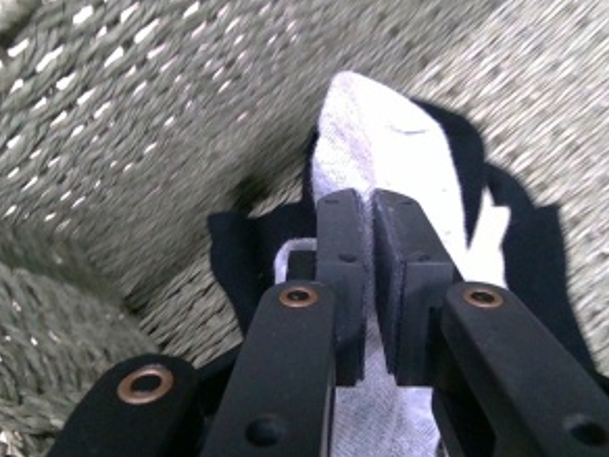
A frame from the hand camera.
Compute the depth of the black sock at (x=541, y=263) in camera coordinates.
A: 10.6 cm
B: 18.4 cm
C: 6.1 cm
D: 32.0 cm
B
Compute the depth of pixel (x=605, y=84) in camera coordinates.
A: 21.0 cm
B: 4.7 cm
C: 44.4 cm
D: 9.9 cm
A
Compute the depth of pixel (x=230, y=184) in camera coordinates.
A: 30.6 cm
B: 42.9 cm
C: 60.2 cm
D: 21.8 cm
D
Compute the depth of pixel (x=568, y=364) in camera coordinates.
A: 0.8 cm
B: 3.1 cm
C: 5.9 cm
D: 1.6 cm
C
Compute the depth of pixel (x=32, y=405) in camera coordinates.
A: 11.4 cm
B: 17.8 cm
A
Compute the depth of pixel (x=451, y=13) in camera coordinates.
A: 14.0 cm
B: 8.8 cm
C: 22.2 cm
C
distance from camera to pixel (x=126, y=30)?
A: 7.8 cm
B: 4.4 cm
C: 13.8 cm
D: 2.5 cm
C
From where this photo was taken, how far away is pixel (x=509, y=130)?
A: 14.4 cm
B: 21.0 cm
B
